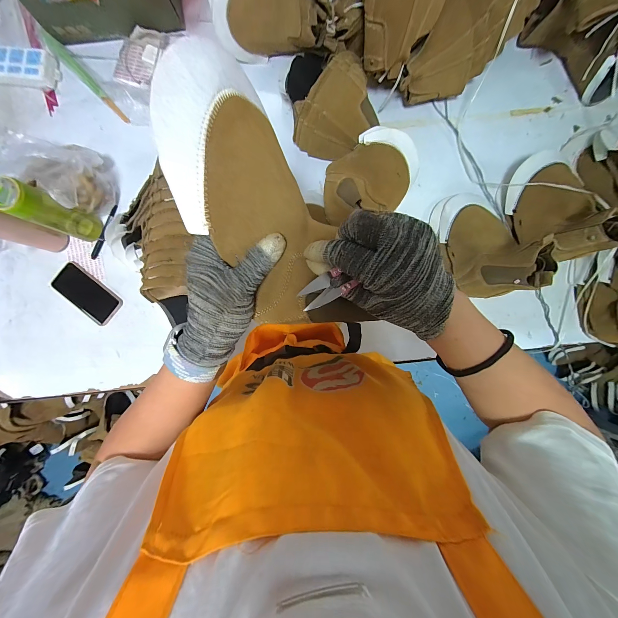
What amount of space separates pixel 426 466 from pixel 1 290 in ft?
3.28

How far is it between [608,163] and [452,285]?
0.71 metres

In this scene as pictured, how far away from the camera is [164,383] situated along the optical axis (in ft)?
0.90

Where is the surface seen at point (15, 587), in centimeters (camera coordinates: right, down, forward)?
(-20.7, 19.7, 18.4)

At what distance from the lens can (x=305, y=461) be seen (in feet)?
0.66

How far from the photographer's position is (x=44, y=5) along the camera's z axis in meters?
0.59

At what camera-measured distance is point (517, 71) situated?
2.184ft

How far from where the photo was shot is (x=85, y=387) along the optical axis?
0.64m

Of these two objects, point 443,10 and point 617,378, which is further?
point 617,378

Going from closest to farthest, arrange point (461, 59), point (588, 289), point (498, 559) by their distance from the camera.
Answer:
point (498, 559), point (461, 59), point (588, 289)

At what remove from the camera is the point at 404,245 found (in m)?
0.19

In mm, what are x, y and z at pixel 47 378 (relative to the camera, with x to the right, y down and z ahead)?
(-650, 172, 646)

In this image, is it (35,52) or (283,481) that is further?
(35,52)

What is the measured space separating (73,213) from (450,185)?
0.91m

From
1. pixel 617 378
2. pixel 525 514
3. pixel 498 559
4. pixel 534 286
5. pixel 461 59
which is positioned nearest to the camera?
pixel 498 559

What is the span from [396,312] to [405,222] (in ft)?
0.23

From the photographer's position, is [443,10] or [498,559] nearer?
[498,559]

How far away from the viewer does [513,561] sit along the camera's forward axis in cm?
14.6

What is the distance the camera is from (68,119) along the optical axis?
0.70m

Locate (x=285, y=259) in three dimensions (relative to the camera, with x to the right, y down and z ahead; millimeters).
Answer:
(-22, -46, 242)

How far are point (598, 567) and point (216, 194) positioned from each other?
1.126 ft

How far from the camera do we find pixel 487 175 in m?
0.65

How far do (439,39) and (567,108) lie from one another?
0.42m
